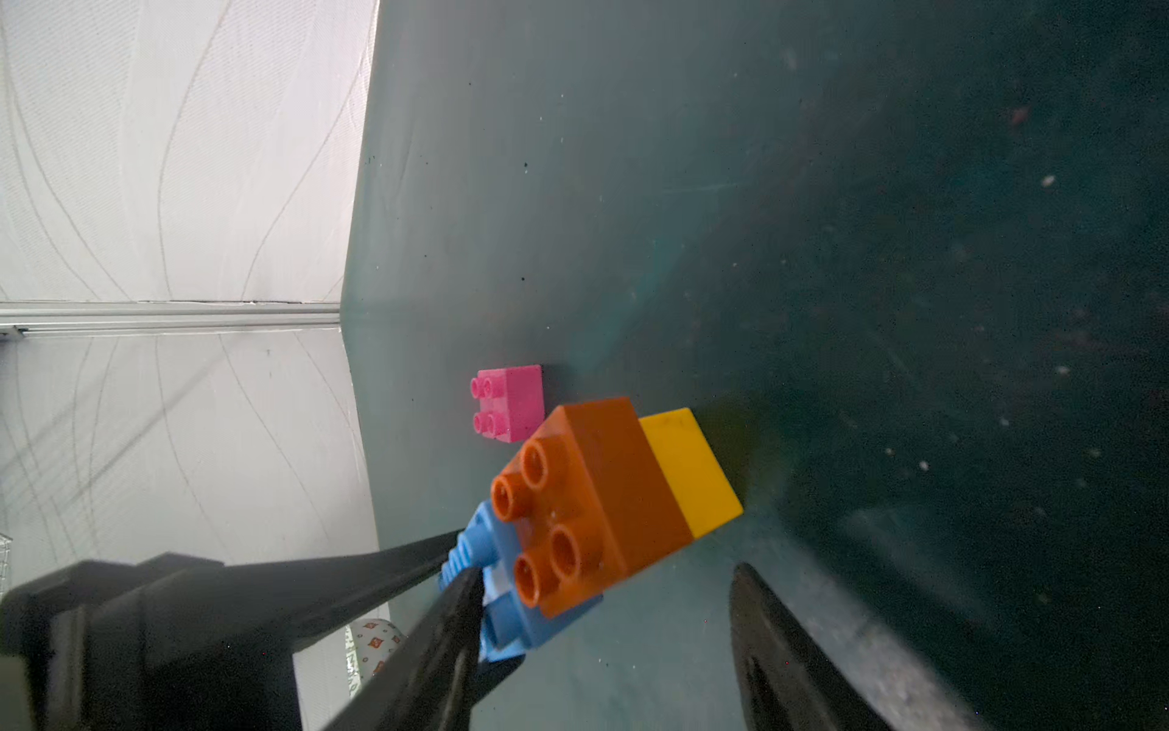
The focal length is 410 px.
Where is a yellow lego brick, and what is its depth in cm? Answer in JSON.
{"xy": [696, 478], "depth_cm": 11.4}
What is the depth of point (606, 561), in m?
0.076
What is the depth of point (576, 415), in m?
0.088
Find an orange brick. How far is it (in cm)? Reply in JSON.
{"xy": [582, 493], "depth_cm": 8.1}
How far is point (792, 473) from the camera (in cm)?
10.4
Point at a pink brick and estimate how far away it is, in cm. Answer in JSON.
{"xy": [509, 389], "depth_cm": 18.8}
